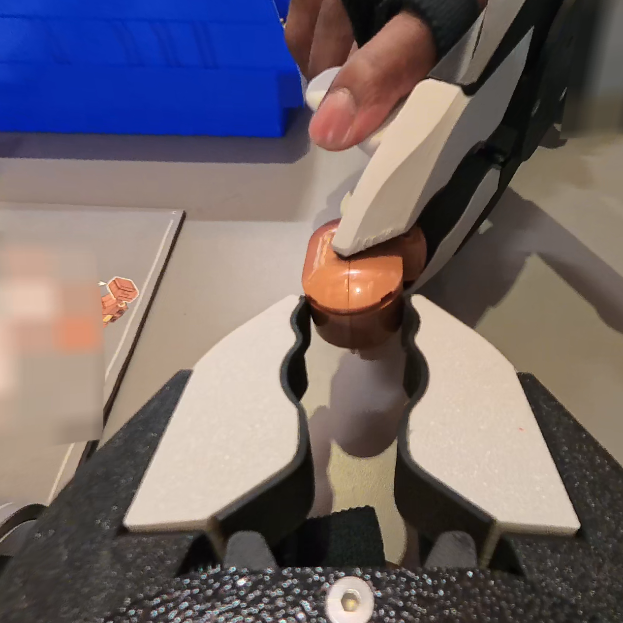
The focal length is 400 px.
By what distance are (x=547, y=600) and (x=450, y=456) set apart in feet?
0.086

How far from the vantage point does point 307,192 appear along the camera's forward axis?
28.0 centimetres

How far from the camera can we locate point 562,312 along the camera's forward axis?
20.9 centimetres

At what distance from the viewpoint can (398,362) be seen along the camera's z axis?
0.200 m

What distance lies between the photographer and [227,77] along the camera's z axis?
0.277 m

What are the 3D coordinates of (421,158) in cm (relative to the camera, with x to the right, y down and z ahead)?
(3.3, -4.4, 11.4)

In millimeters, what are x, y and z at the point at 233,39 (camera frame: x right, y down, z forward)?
(-43, -162, 254)

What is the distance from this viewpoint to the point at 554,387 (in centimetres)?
18.4

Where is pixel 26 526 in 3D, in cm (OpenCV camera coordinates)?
(-10.7, 8.2, 16.1)

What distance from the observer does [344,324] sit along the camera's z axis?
120 mm

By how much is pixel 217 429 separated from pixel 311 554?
0.108m

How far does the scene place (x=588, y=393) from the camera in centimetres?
18.1

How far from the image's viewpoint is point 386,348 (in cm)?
20.6

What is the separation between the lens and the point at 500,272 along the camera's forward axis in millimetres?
228

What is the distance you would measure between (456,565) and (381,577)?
0.012 metres
